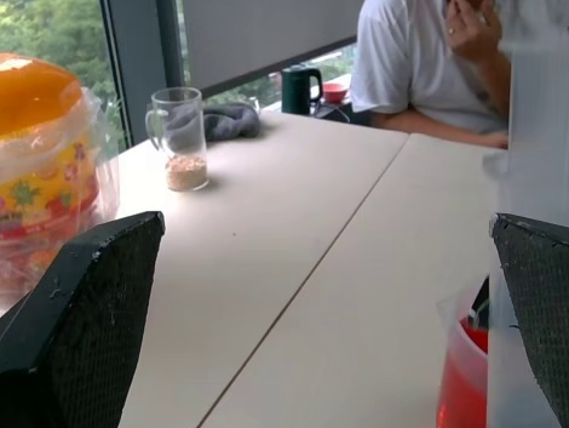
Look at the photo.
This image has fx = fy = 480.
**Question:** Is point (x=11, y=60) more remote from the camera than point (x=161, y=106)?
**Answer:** No

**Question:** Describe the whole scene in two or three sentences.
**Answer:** A pale table stands by windows with greenery outside, and a person in a white shirt sits at its far side. Various containers sit around the table, including one wrapped in clear plastic on the left and a red one at the lower right. Two dark gripper fingers show at the left and right edges.

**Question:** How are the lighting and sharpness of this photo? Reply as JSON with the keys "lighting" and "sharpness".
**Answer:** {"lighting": "daylight from the windows, with the tabletop clearly lit", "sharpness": "somewhat soft, with limited fine detail"}

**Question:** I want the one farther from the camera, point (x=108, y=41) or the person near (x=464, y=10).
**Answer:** point (x=108, y=41)

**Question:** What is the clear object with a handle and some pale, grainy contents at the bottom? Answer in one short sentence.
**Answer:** It is a clear mug.

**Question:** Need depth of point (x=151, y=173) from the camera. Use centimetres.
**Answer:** 65.7

